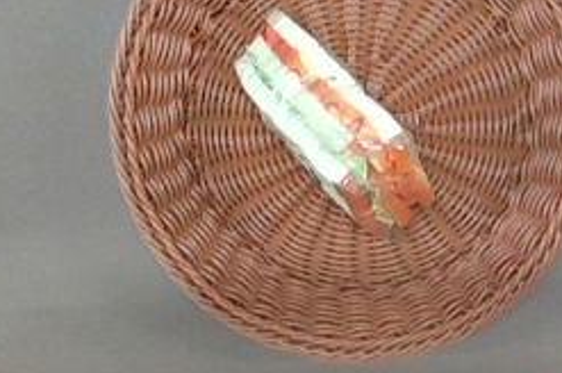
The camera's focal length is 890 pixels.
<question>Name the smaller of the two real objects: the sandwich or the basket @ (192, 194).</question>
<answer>the sandwich</answer>
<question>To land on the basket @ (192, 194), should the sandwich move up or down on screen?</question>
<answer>down</answer>
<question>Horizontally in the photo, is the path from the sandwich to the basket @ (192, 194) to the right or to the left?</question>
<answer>left</answer>
